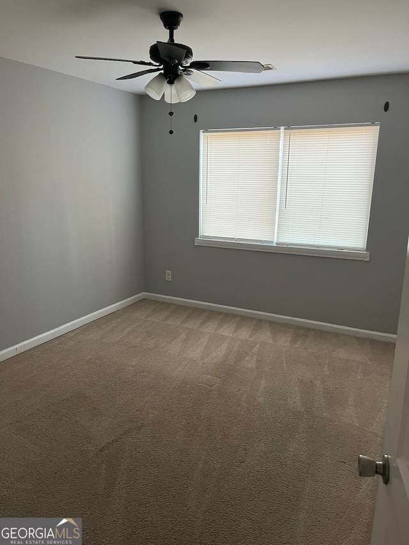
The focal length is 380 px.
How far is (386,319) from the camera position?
366cm

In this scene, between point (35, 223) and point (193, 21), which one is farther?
point (35, 223)

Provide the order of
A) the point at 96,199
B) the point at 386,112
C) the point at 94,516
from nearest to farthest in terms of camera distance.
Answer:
the point at 94,516 → the point at 386,112 → the point at 96,199

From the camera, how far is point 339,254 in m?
3.71

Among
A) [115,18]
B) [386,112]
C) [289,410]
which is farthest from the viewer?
[386,112]

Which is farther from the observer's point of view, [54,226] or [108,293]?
[108,293]

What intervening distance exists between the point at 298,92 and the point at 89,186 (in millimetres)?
2251

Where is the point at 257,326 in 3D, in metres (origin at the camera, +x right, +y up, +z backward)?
(0.57, -0.58, -4.04)

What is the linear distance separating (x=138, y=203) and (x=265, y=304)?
1933 mm

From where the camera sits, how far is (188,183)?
430cm

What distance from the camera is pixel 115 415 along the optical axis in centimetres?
249

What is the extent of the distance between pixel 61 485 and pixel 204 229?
9.87ft

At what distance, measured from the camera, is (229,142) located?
4027 millimetres

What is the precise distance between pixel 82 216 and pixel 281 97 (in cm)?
230

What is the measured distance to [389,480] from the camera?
2.86ft

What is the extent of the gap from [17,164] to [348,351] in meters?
3.32

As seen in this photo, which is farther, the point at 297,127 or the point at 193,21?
the point at 297,127

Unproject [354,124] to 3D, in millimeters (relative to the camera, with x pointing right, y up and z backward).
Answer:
(1374, 1359, -3457)

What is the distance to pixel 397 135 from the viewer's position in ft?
10.9

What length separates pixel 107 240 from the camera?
417 centimetres

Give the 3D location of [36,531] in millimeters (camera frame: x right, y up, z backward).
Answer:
(-746, -1150, -1676)

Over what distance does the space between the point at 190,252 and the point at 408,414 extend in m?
3.76

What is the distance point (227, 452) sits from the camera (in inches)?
85.4
